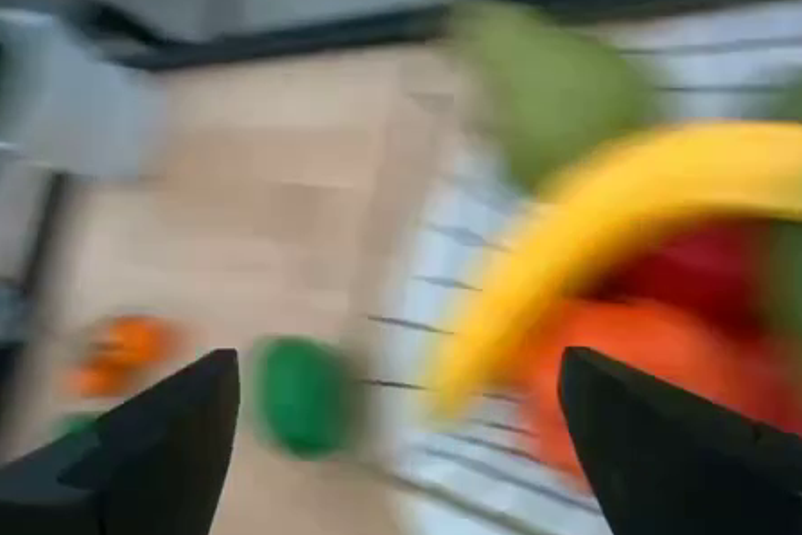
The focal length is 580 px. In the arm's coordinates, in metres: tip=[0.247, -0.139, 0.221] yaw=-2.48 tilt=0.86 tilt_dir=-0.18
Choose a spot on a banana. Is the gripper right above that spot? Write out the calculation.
Banana: pixel (671, 176)
Spot straight below the gripper: (646, 396)
Error right in the image: about 0.037 m
Error up in the image: about 0.070 m
Image right, in the arm's axes = (cos(yaw), sin(yaw)) = (cos(-2.48), sin(-2.48)) = (-0.789, -0.614)
Image up, in the arm's axes = (-sin(yaw), cos(yaw)) = (0.614, -0.789)
Move = error right * image right + error up * image up = 0.037 * (-0.789, -0.614) + 0.070 * (0.614, -0.789) = (0.014, -0.078) m
New position = tip + move = (0.247, -0.139) + (0.014, -0.078) = (0.261, -0.217) m
Distance to move = sqrt(0.014^2 + (-0.078)^2) = 0.079 m
Lined up (within 0.02 m)? 0.079 >= 0.02, so no
